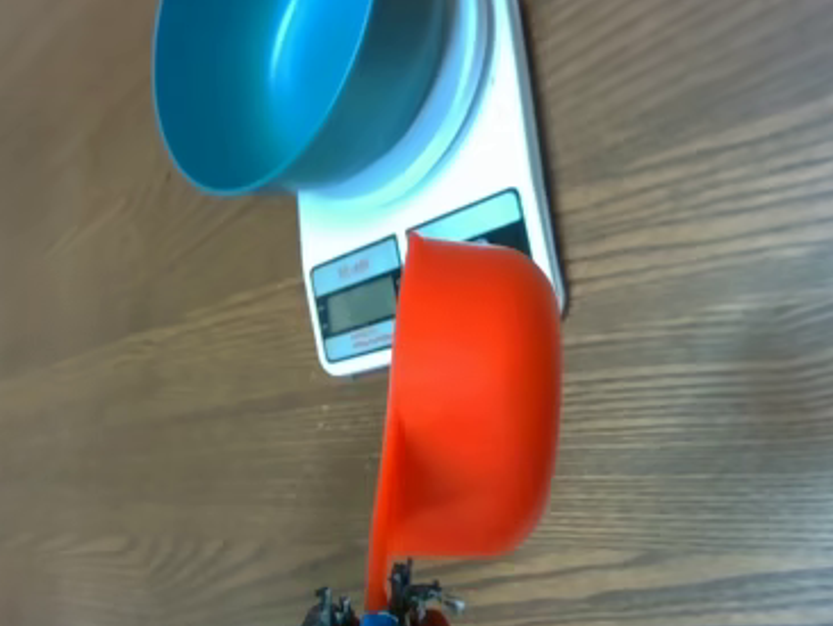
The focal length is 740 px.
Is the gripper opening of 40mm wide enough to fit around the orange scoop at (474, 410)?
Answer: Yes.
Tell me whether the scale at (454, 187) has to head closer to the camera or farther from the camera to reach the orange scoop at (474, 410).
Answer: Closer.
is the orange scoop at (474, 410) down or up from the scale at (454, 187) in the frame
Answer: Down.
